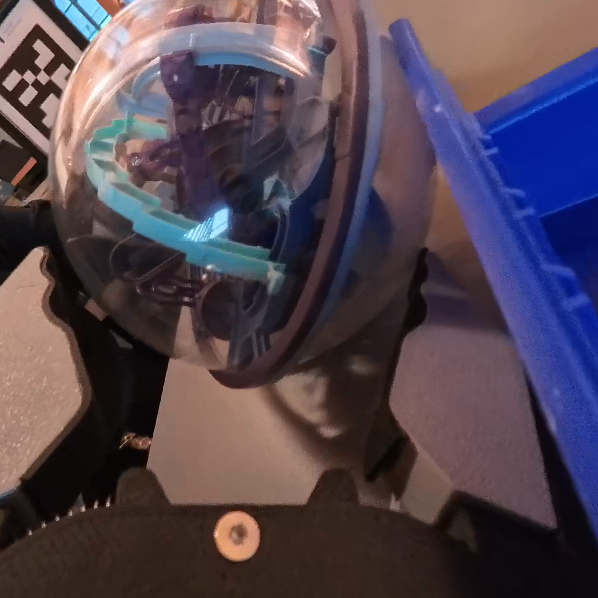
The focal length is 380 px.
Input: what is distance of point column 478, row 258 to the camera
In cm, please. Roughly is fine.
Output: approx. 18 cm
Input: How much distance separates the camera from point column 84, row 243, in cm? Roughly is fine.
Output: approx. 11 cm
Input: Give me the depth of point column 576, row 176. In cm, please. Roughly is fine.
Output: approx. 16 cm
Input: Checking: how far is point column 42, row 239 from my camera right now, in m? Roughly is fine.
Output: approx. 0.44 m
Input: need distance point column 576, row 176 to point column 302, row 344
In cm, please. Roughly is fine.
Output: approx. 13 cm
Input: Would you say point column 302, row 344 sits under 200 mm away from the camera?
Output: yes
